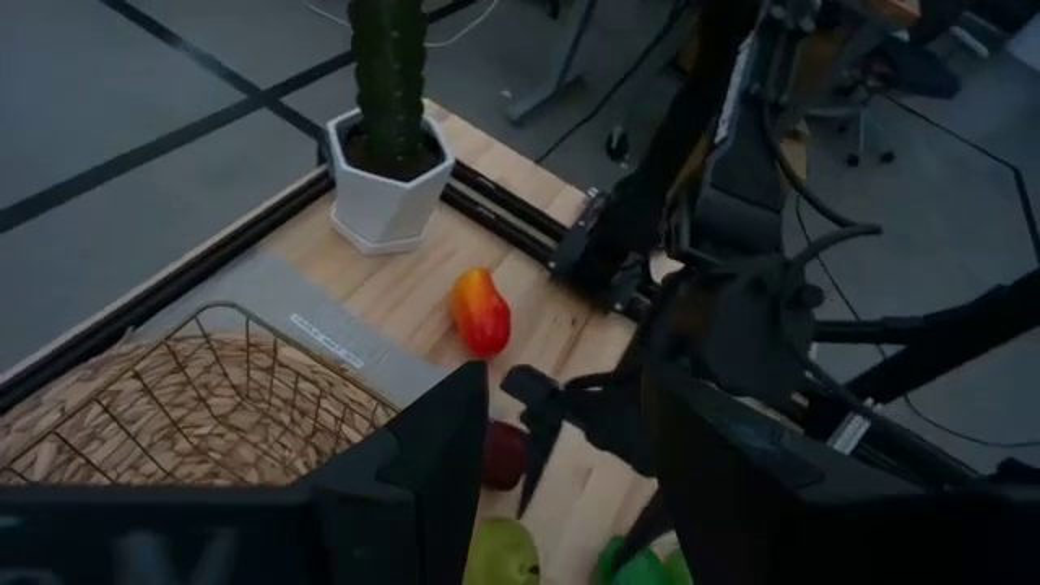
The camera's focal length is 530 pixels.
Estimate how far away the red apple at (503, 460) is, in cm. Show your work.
Actual size ≈ 6.3 cm
Endpoints: (502, 490), (506, 424)
Size in pixels = √((506 - 502)² + (490 - 424)²) = 66 px
Depth = focal length × actual size / size in pixels = 530 × 6.3 / 66 = 50.6 cm
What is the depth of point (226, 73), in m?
2.018
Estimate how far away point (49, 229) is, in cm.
142.4
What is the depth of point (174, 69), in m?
1.948
